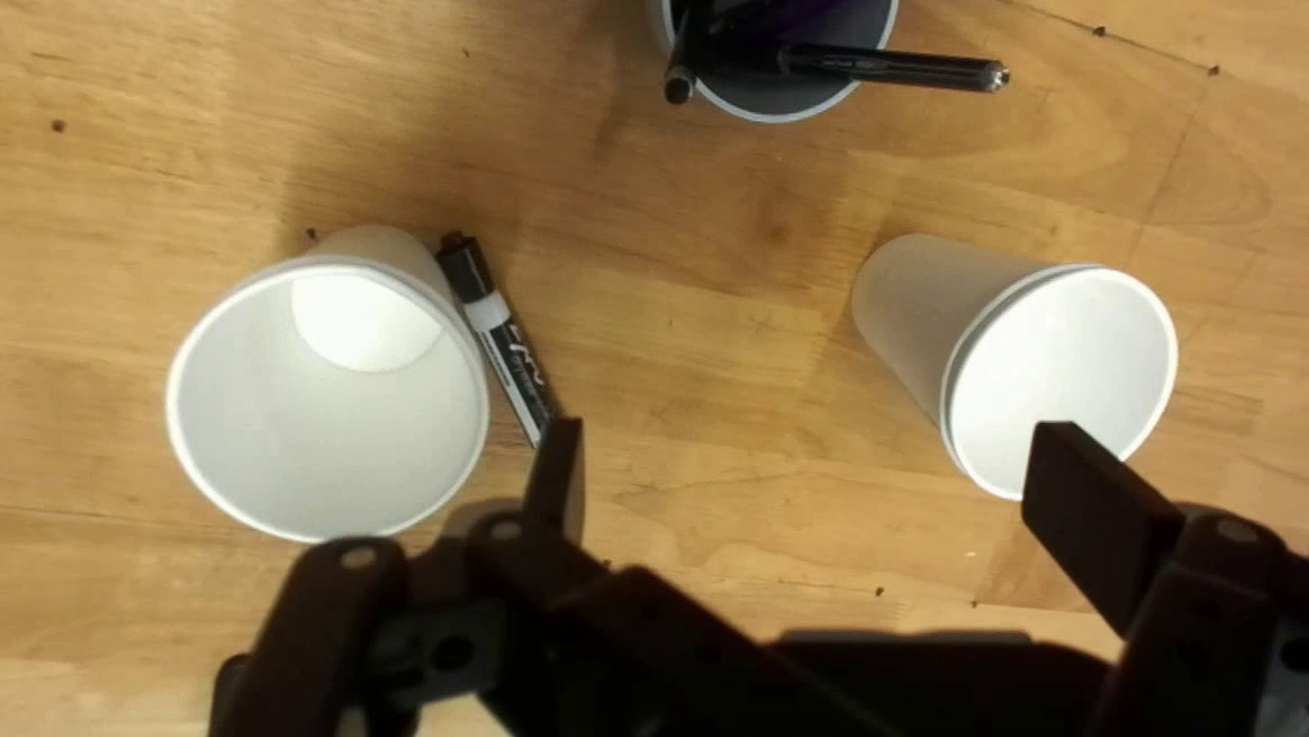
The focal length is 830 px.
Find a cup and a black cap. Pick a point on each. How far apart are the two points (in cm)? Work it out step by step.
Cup: pixel (325, 377), depth: about 33.0 cm
Black cap: pixel (460, 259), depth: about 33.6 cm
Offset in the image plane: about 7.1 cm
Depth offset = 33.6 - 33.0 = 0.6 cm
Total distance = sqrt(offset in the image plane^2 + depth offset^2) = sqrt(7.1^2 + 0.6^2) = 7.1 cm
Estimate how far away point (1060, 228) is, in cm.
40.8
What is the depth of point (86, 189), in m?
0.314
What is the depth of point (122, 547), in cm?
36.5
